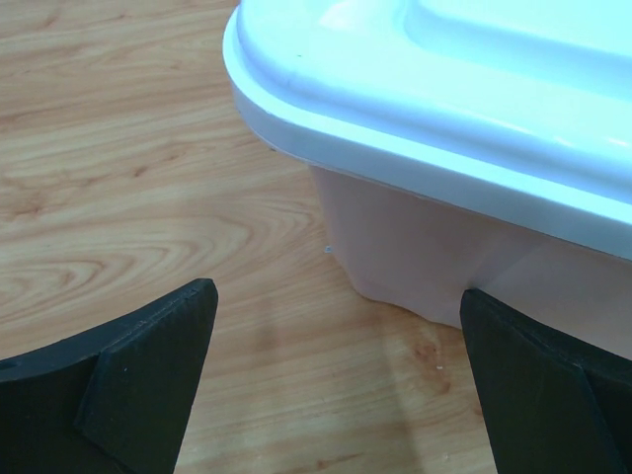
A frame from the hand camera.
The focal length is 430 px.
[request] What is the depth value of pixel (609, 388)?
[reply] Approx. 6.6 centimetres.
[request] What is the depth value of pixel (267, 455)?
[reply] Approx. 18.9 centimetres.
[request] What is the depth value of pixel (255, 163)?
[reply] Approx. 27.3 centimetres.
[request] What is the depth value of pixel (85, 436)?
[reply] Approx. 7.7 centimetres.
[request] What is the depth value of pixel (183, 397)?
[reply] Approx. 12.3 centimetres.
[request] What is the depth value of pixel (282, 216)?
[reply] Approx. 25.2 centimetres.
